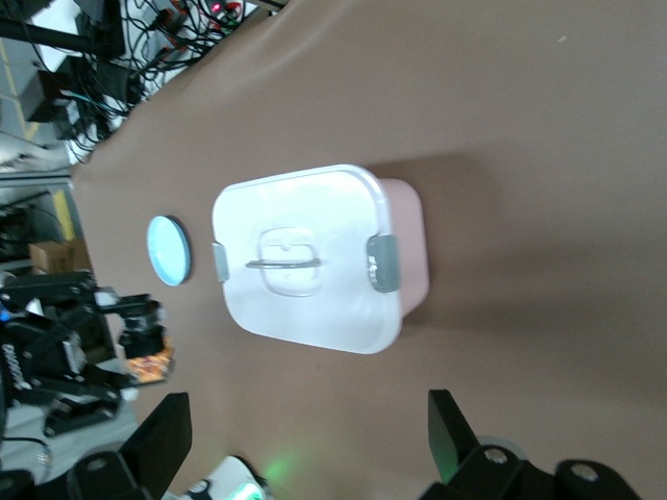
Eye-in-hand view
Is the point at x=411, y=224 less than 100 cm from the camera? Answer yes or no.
Yes.

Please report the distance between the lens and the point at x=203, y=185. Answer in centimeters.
That's 91.7 cm.

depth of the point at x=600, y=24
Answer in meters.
About 0.419 m.

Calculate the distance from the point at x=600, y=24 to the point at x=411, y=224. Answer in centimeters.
I'd say 29.4 cm.

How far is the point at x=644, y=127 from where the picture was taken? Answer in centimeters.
I'd estimate 41.3 cm.

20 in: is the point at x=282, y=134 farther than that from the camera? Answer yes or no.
Yes.

